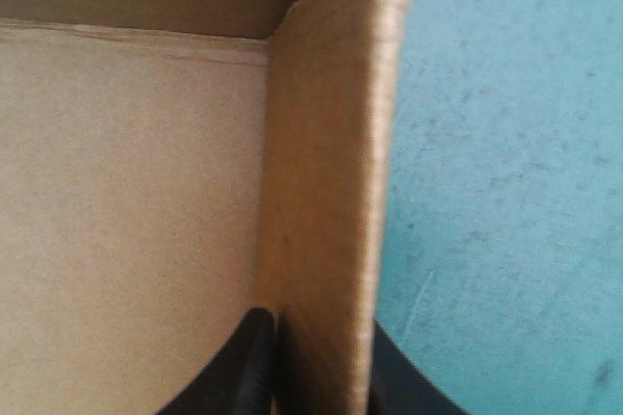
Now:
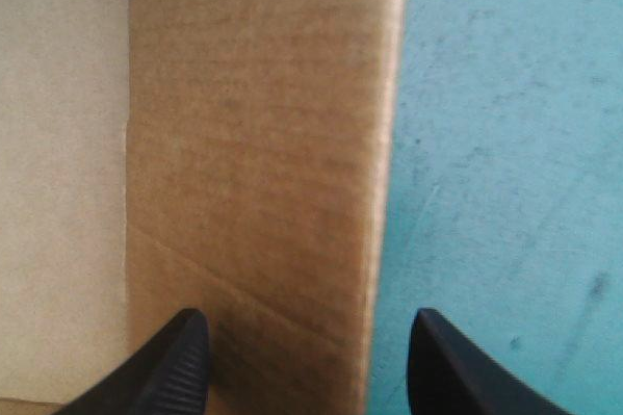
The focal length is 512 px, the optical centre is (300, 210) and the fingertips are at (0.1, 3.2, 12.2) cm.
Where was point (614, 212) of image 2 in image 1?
[620, 298]
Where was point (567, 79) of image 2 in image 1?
[568, 160]
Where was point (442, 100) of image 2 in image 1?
[435, 183]
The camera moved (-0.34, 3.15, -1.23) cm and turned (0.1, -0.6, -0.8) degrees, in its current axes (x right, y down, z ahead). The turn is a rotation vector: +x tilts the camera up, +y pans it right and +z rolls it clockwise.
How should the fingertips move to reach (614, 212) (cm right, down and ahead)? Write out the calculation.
In image 1: (620, 298)
Lens distortion: small
Corrected for the turn = (620, 298) rotated by (-0.1, 0.6, 0.8) degrees = (626, 304)
Disparity in y = 304 - 212 = 92 px
Pixels from centre = 304 - 210 = 94 px
Depth = (focal length × move down - pixels from centre × move ahead) / disparity = (512 × 3.15 - 94 × (-1.23)) / 92 = (1612.8 - (-115.62)) / 92 = 1728.42 / 92 = 18.8 cm
Right of the camera = (x - centre x) × depth / focal length = (614 - 300) × 18.8 / 512 = 11.5 cm
Down from the camera = (y - centre y) × depth / focal length = (212 - 210) × 18.8 / 512 = 0.1 cm
From the fingertips = (right, down, depth) - fingertips = (11.5, 0.1, 18.8) - (0.1, 3.2, 12.2) = (11.4, -3.1, 6.6) cm
Would closing now pinch that exact spot? no
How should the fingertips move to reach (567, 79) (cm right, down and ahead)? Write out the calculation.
In image 1: (568, 160)
Lens distortion: small
Corrected for the turn = (568, 160) rotated by (-0.1, 0.6, 0.8) degrees = (575, 164)
Disparity in y = 164 - 79 = 85 px
Pixels from centre = 164 - 210 = -46 px
Depth = (focal length × move down - pixels from centre × move ahead) / disparity = (512 × 3.15 - (-46) × (-1.23)) / 85 = (1612.8 - 56.58) / 85 = 1556.22 / 85 = 18.3 cm
Right of the camera = (x - centre x) × depth / focal length = (567 - 300) × 18.3 / 512 = 9.5 cm
Down from the camera = (y - centre y) × depth / focal length = (79 - 210) × 18.3 / 512 = -4.7 cm
From the fingertips = (right, down, depth) - fingertips = (9.5, -4.7, 18.3) - (0.1, 3.2, 12.2) = (9.4, -7.9, 6.1) cm
Would closing now pinch that exact spot? no
